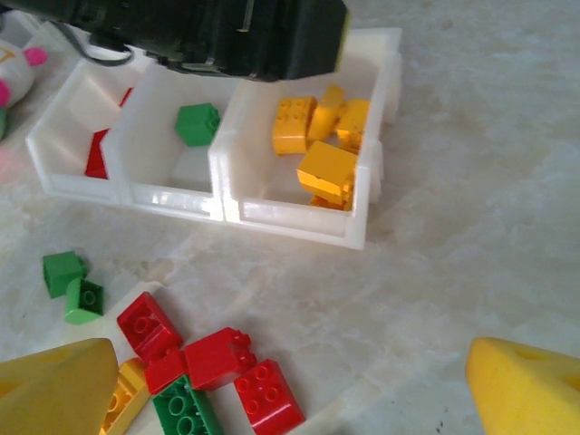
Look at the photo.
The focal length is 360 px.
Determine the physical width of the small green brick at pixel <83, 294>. ~0.031 metres.
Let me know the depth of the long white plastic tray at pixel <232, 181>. ~0.293 metres.
